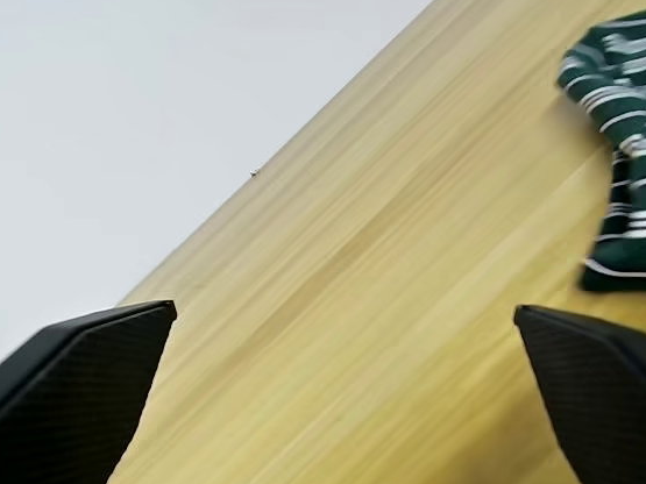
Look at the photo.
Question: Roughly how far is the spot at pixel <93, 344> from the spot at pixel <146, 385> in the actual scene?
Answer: Best guess: 23 millimeters.

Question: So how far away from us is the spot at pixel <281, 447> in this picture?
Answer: I'd estimate 192 millimeters.

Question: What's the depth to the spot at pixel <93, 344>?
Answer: 64 millimeters, roughly.

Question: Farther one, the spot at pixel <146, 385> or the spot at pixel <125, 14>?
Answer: The spot at pixel <125, 14> is the more distant one.

